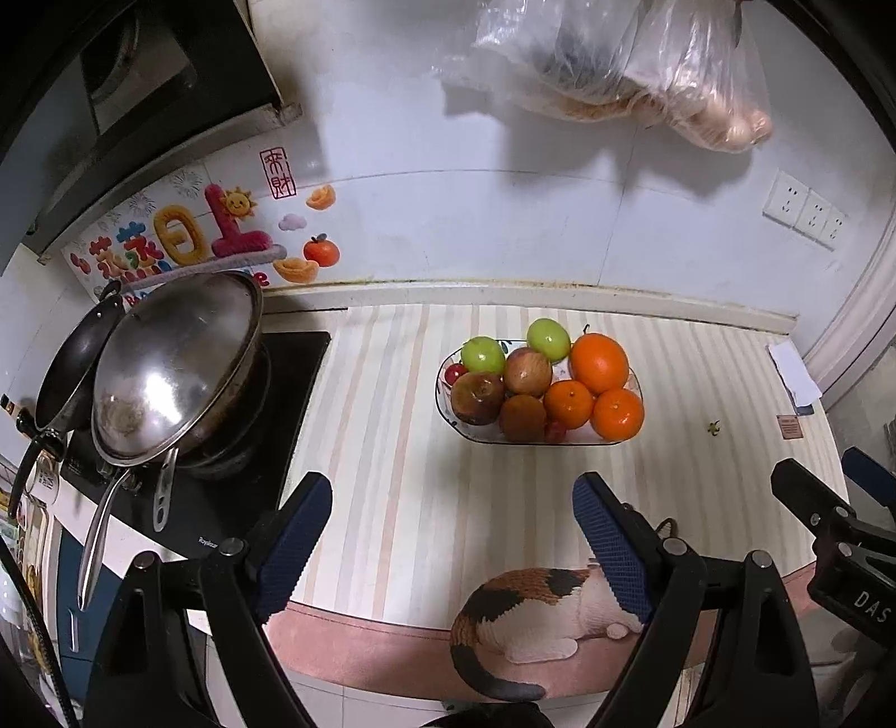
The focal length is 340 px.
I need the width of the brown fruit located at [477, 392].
A gripper closing on the brown fruit located at [477, 392] needs an opening of about 6.0cm.
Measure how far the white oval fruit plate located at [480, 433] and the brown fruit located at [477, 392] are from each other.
The white oval fruit plate located at [480, 433] and the brown fruit located at [477, 392] are 5.1cm apart.
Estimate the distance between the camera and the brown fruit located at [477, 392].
From where the picture was taken, the brown fruit located at [477, 392] is about 38.5cm away.
